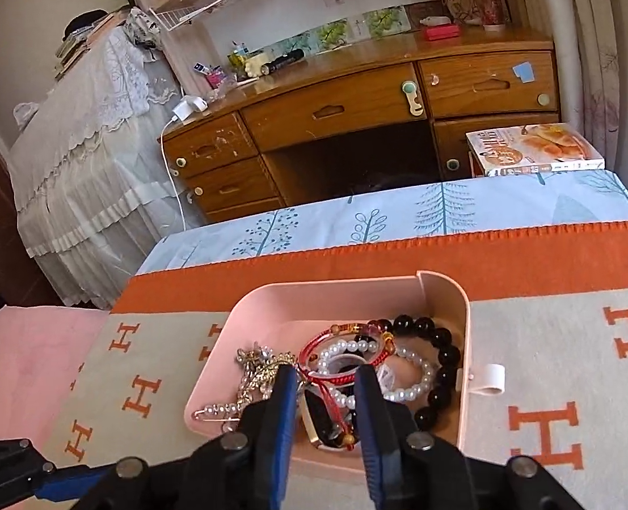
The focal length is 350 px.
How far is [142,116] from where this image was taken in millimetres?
1109

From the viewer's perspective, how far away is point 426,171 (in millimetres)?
1114

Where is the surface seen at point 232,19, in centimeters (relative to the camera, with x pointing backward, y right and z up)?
(-117.3, -34.2, 98.6)

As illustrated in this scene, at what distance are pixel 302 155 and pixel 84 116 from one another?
92.6cm

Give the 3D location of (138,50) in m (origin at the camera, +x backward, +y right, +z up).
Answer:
(-0.998, -0.648, 0.770)

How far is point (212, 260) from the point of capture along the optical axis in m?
0.43

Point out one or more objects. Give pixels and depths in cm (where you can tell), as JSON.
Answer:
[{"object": "small white clip", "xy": [488, 378], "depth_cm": 16.5}, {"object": "book", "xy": [534, 152], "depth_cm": 51.8}, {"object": "pink box", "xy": [463, 347]}]

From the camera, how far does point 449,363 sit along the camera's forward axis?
0.20m

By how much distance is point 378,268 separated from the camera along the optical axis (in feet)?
1.00

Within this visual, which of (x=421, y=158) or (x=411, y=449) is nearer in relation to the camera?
(x=411, y=449)

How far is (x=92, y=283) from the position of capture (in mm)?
1575

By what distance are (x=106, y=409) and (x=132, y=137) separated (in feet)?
3.58

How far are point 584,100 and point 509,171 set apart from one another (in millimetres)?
391

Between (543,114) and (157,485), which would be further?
(543,114)

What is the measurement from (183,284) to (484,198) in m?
0.36

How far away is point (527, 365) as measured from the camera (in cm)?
18.7

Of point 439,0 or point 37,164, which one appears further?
point 37,164

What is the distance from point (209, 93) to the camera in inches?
47.47
